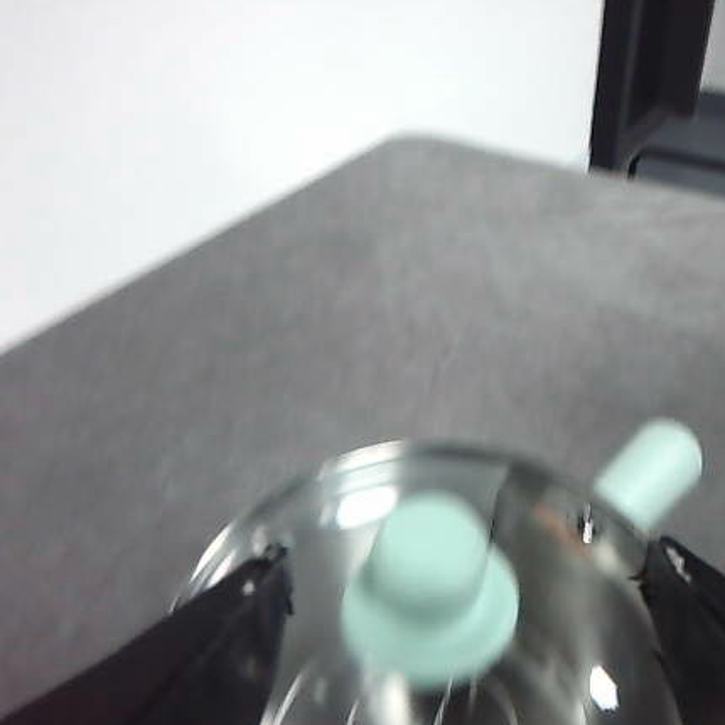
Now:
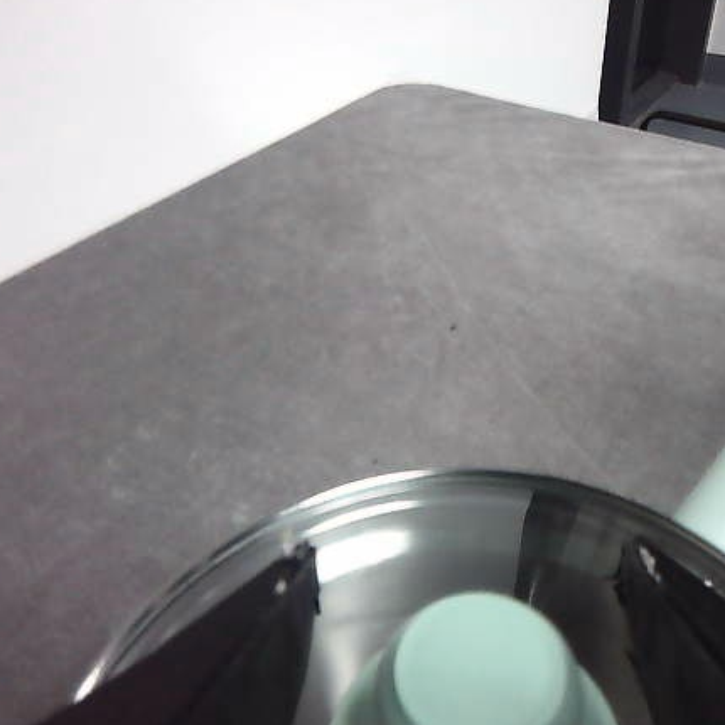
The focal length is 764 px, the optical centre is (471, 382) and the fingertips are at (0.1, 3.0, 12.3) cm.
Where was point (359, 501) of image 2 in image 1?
[350, 477]
